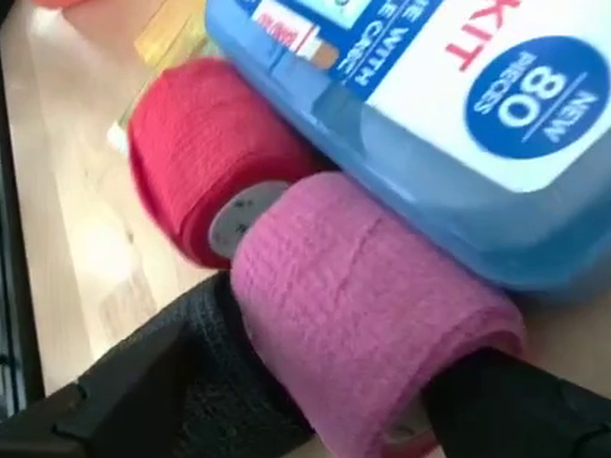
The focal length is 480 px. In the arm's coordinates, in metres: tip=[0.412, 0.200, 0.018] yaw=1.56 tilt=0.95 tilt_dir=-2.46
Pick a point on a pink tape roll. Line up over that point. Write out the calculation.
Pink tape roll: at (361, 329)
Going straight down, the gripper lands at: (309, 343)
Offset right in the picture ≈ 0.021 m
Offset up in the picture ≈ -0.001 m
Picture right, in the arm's axes = (cos(yaw), sin(yaw)) = (cos(1.56), sin(1.56)) = (0.011, 1.000)
Picture up, in the arm's axes = (-sin(yaw), cos(yaw)) = (-1.000, 0.011)
Move = offset right * picture right + offset up * picture up = 0.021 * (0.011, 1.000) + (-0.001) * (-1.000, 0.011) = (0.001, 0.021) m
Target = tip + move = (0.412, 0.200) + (0.001, 0.021) = (0.413, 0.221) m
Distance to move = sqrt(0.001^2 + 0.021^2) = 0.021 m
Lined up before moving (within 0.02 m)? 0.021 >= 0.02, so no
